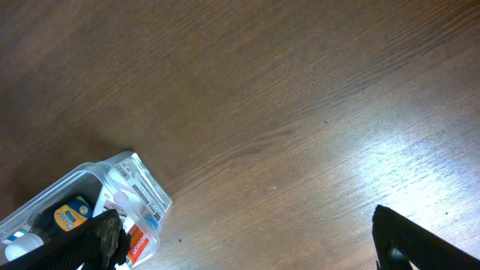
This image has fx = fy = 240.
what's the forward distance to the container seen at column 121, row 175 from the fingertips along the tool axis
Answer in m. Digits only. 0.177
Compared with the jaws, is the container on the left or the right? left
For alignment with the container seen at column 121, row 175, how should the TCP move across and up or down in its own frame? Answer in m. left 0.144, down 0.098
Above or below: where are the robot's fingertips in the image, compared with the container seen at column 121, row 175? below
